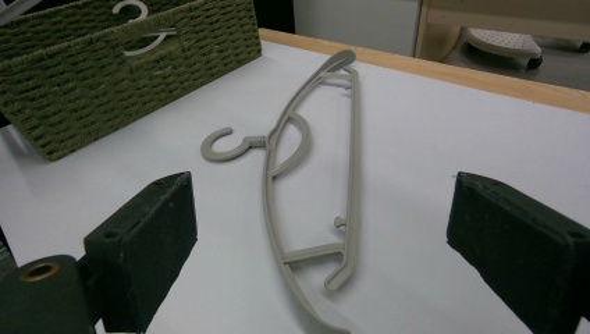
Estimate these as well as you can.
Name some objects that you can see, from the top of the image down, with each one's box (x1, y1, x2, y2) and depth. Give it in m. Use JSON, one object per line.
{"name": "green woven basket", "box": [0, 0, 262, 160], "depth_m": 0.365}
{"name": "gray plastic hanger", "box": [200, 50, 360, 334], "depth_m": 0.472}

